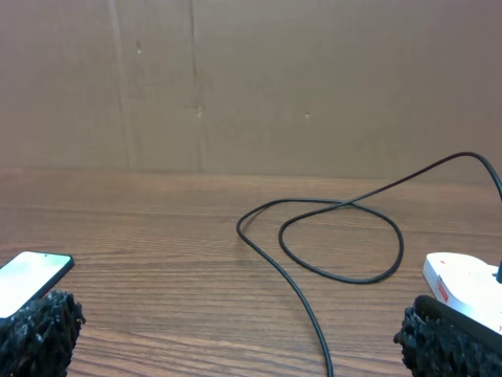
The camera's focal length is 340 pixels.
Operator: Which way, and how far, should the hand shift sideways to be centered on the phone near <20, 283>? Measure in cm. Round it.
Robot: left 25 centimetres
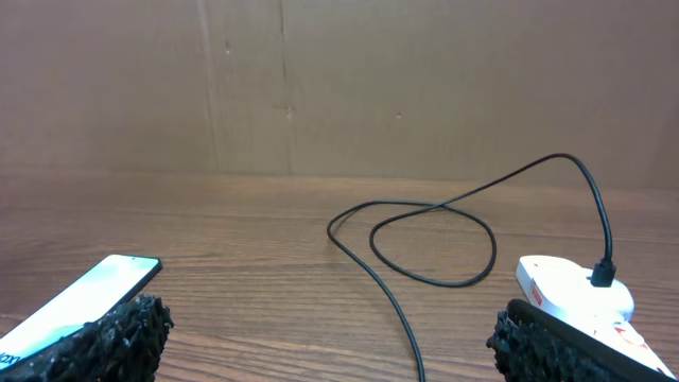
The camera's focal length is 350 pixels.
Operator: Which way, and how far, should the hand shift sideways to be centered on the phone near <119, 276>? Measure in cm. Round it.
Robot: left 24 centimetres
